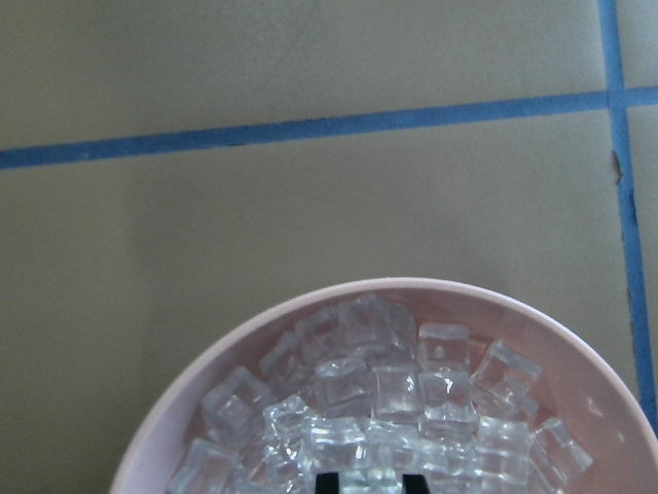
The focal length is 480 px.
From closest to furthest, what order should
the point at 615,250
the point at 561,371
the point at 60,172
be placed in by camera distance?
the point at 561,371, the point at 60,172, the point at 615,250

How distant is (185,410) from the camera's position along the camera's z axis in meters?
0.185

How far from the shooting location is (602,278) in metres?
0.268

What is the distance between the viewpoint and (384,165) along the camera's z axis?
0.848 ft

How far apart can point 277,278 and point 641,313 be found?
0.680ft

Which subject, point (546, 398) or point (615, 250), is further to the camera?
point (615, 250)

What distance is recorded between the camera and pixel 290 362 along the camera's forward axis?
8.14 inches

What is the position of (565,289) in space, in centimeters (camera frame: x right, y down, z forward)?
(13.2, 2.5, 26.7)

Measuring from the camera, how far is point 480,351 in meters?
0.211

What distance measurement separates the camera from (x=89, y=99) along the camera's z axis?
247 mm

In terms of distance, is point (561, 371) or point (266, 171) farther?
point (266, 171)

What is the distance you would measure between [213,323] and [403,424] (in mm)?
111

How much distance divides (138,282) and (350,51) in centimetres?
16.7

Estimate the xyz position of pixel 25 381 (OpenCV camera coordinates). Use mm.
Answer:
(-158, 70, 245)

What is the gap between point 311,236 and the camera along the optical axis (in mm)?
256

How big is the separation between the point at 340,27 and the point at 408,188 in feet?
0.310

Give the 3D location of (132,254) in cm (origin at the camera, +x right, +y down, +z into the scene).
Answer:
(-10.4, 0.5, 24.9)

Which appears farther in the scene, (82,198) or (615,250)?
(615,250)

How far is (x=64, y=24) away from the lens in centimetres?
24.6

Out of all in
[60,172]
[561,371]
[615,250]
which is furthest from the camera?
[615,250]

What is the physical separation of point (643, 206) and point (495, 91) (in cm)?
10.8

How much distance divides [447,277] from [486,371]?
0.067 m

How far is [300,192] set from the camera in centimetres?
25.5
